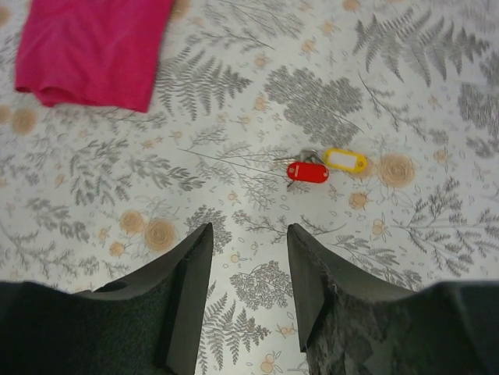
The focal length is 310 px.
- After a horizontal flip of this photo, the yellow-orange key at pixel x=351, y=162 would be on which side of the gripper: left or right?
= left
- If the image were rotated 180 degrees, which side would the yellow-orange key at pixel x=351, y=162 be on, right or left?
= left
